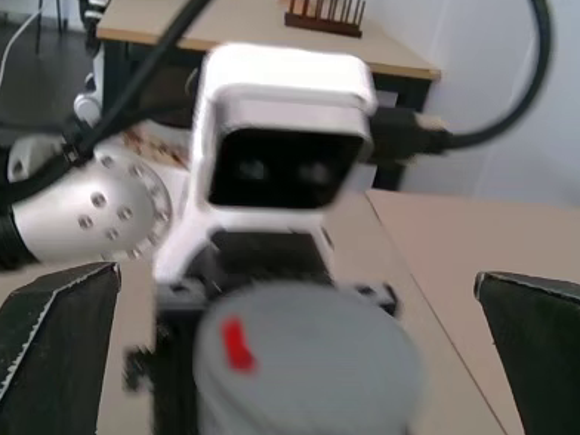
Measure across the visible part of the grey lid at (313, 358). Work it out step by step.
Physical size ~ 4.6 cm
Edge pixels: (196, 358), (419, 358)
Size in pixels = 419 - 196 = 223 px
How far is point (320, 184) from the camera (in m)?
0.170
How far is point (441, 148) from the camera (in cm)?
18.0
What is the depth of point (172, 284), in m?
0.178
